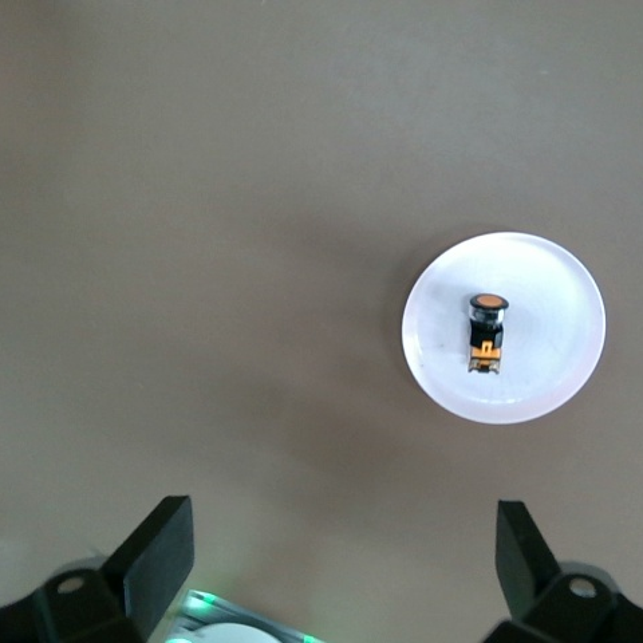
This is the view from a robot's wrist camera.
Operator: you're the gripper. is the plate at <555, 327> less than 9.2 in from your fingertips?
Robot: No
